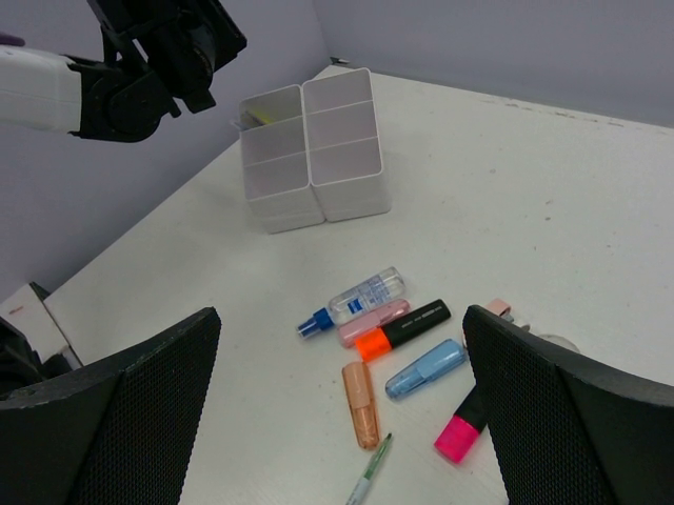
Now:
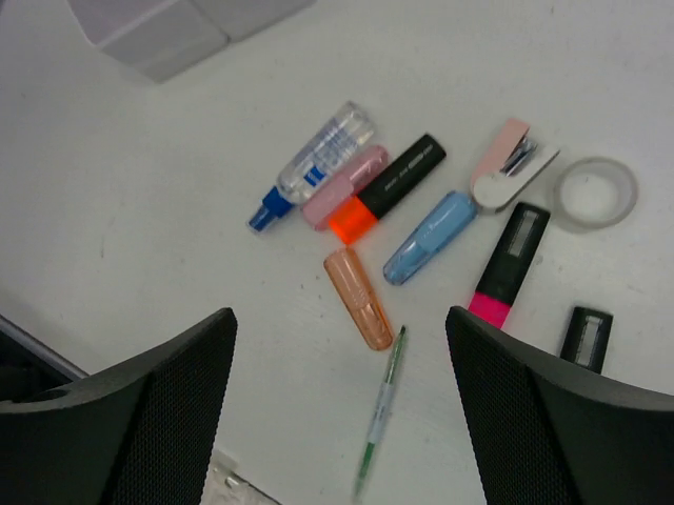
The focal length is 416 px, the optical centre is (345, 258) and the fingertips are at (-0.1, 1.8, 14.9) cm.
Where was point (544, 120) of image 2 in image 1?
[522, 306]
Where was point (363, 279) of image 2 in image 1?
[369, 388]
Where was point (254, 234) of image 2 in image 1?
[298, 338]
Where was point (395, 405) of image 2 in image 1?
[369, 498]
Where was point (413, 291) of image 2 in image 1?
[405, 407]
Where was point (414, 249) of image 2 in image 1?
[413, 373]
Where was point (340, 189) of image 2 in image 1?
[370, 321]
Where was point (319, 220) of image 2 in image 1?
[349, 338]
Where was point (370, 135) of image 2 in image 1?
[401, 291]
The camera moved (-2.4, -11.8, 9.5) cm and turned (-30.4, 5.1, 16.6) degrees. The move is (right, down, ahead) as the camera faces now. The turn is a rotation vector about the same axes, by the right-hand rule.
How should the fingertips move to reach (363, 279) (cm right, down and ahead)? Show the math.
Match in image 1: (369, 388)
Lens distortion: small
Corrected for the turn = (369, 388) rotated by (30.4, -5.1, -16.6) degrees = (335, 158)
Parallax in y = 158 - 279 = -121 px
Pixels from centre = 158 - 258 = -100 px
Depth = (focal length * move down - pixels from centre * move ahead) / parallax = (416 * (-11.8) - (-100) * 9.5) / (-121) = (-4908.8 - (-950)) / (-121) = -3958.8 / (-121) = 32.7 cm
Right of the camera = (x - centre x) * depth / focal length = (363 - 345) * 32.7 / 416 = 1.4 cm
Down from the camera = (y - centre y) * depth / focal length = (279 - 258) * 32.7 / 416 = 1.7 cm
From the fingertips = (right, down, depth) - fingertips = (1.4, 1.7, 32.7) - (-0.1, 1.8, 14.9) = (1.5, -0.1, 17.8) cm
Between the fingers? no
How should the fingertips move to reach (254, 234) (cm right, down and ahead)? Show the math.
Match in image 1: (298, 338)
Lens distortion: small
Corrected for the turn = (298, 338) rotated by (30.4, -5.1, -16.6) degrees = (250, 130)
Parallax in y = 130 - 234 = -104 px
Pixels from centre = 130 - 258 = -128 px
Depth = (focal length * move down - pixels from centre * move ahead) / parallax = (416 * (-11.8) - (-128) * 9.5) / (-104) = (-4908.8 - (-1216)) / (-104) = -3692.8 / (-104) = 35.5 cm
Right of the camera = (x - centre x) * depth / focal length = (254 - 345) * 35.5 / 416 = -7.8 cm
Down from the camera = (y - centre y) * depth / focal length = (234 - 258) * 35.5 / 416 = -2.0 cm
From the fingertips = (right, down, depth) - fingertips = (-7.8, -2.0, 35.5) - (-0.1, 1.8, 14.9) = (-7.7, -3.8, 20.6) cm
Between the fingers? no
